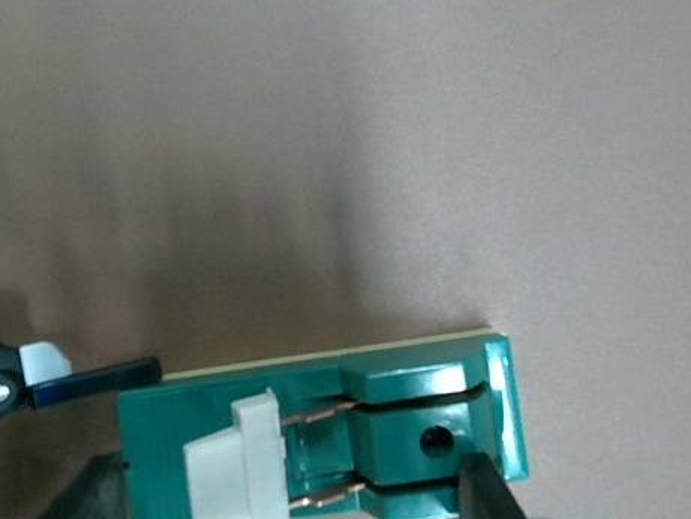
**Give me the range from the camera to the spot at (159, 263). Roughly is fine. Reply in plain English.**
Along the camera's viewing axis, the spot at (159, 263) is 20 cm out.

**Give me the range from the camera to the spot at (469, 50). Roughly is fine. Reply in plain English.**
Along the camera's viewing axis, the spot at (469, 50) is 20 cm out.

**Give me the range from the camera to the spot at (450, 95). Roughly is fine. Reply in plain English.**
Along the camera's viewing axis, the spot at (450, 95) is 20 cm out.

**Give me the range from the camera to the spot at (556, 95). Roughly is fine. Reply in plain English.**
Along the camera's viewing axis, the spot at (556, 95) is 20 cm out.

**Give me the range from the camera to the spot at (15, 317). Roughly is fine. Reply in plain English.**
Along the camera's viewing axis, the spot at (15, 317) is 20 cm out.

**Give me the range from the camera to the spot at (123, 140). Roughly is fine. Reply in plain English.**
Along the camera's viewing axis, the spot at (123, 140) is 20 cm out.

